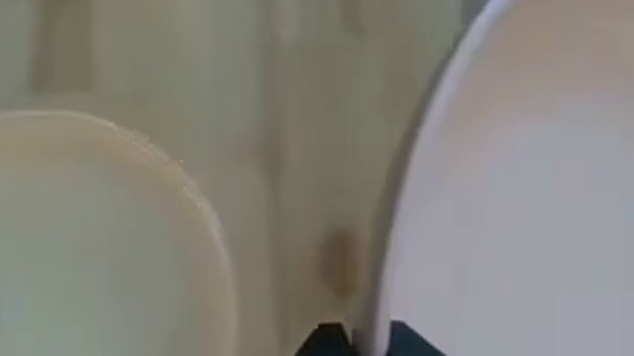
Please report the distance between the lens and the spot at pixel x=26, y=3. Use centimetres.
34.8

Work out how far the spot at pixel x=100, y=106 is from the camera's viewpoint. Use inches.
13.4

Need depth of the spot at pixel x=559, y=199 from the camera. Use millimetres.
148

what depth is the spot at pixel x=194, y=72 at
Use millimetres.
342

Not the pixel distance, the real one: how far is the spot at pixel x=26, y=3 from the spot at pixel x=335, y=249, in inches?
7.8

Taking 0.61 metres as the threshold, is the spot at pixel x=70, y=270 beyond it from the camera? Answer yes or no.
no

